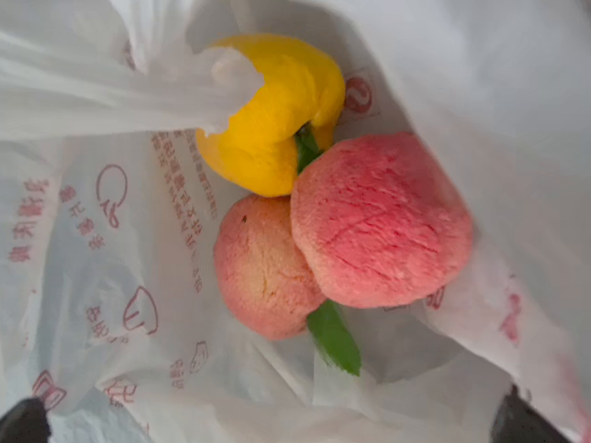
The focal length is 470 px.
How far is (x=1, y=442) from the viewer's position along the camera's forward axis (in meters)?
0.083

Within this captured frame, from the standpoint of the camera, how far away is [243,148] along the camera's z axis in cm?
17.7

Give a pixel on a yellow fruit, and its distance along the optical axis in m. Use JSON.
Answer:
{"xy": [276, 107], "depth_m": 0.167}

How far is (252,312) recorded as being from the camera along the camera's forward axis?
0.663 ft

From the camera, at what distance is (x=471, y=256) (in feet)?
0.527

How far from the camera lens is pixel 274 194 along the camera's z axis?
0.195 meters

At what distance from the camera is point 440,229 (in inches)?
6.08

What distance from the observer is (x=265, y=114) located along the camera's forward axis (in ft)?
0.546

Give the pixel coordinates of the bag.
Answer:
[98, 295]

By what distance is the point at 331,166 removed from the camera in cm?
16.5
